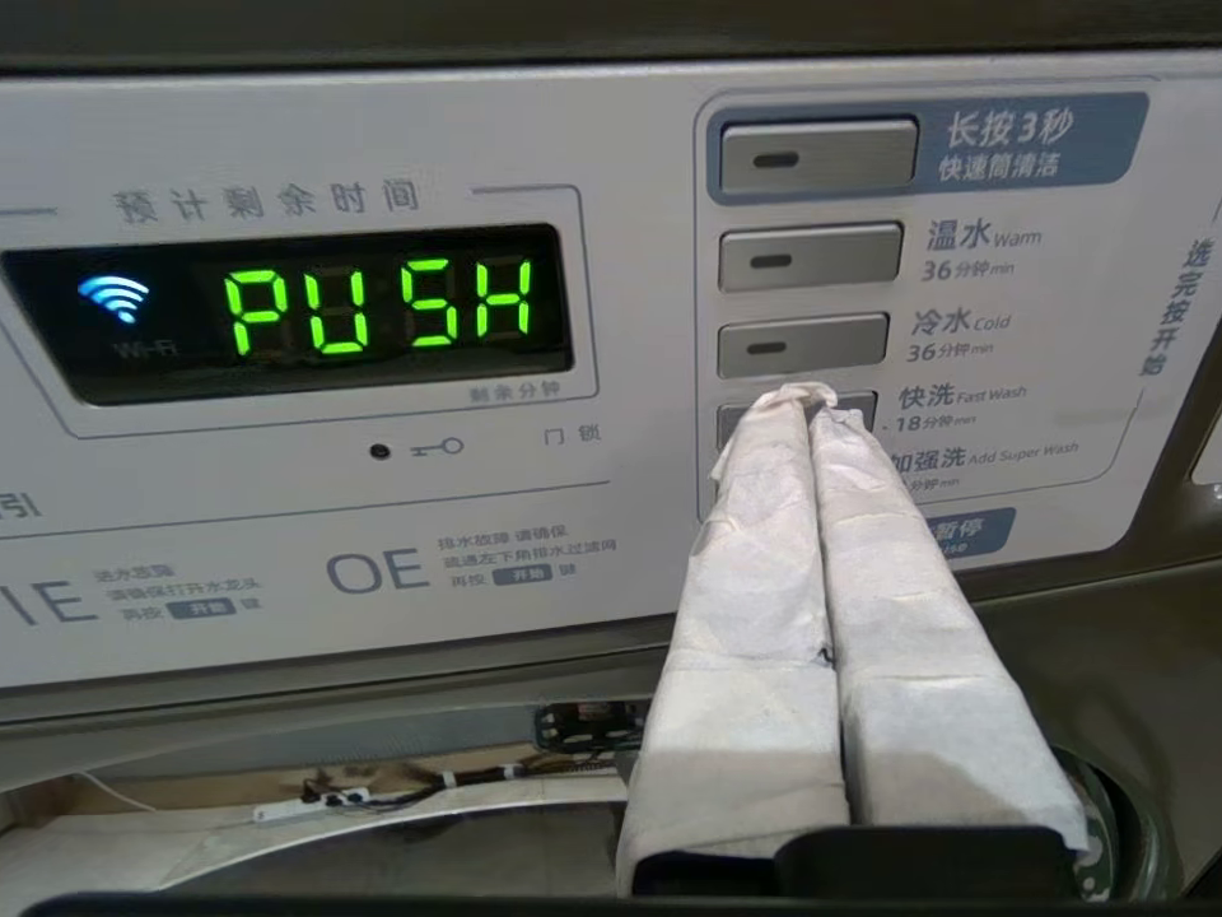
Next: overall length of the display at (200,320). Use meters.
Estimated 0.068m.

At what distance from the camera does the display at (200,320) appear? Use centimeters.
That's 11.0cm.

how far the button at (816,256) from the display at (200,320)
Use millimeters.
Close to 83mm.

